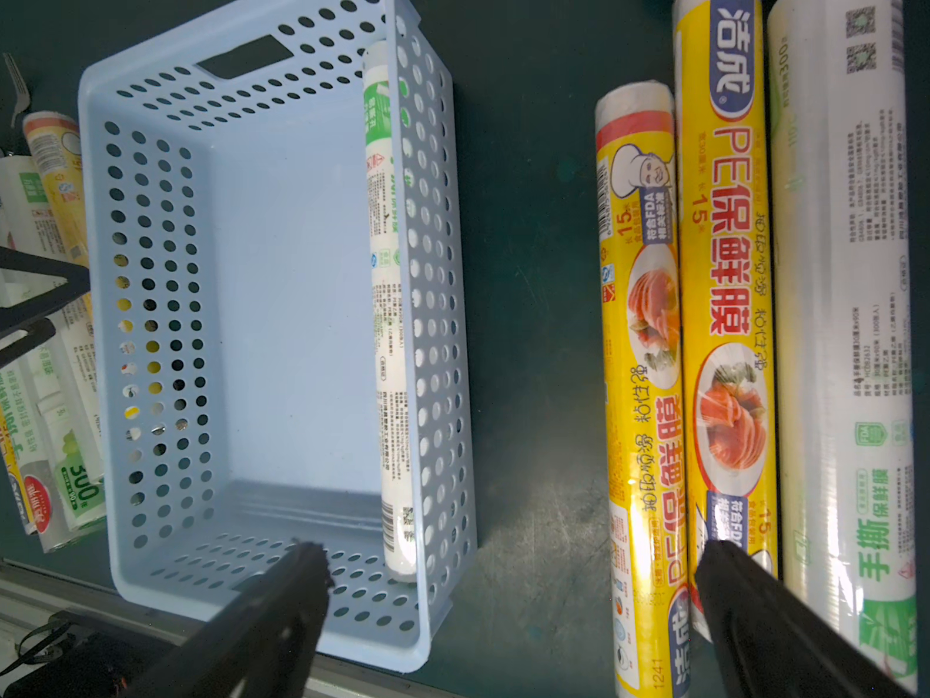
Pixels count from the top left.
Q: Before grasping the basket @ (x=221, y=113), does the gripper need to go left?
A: Yes.
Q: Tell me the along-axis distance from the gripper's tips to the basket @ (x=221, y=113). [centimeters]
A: Looking down the gripper's axis, the fingertips are behind the basket @ (x=221, y=113) by 28.5 centimeters.
